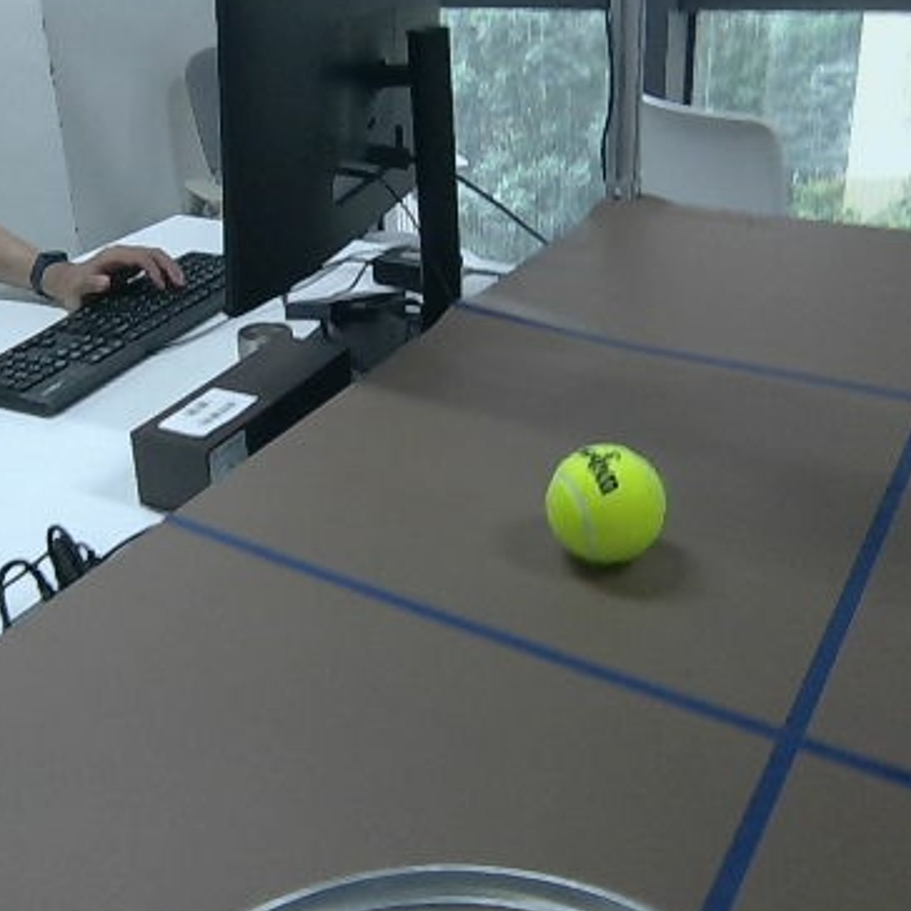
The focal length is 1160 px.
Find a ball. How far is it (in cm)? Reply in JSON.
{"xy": [606, 491], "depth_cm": 65.9}
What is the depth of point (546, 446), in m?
0.82
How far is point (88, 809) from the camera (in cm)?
53.6
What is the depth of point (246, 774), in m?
0.55
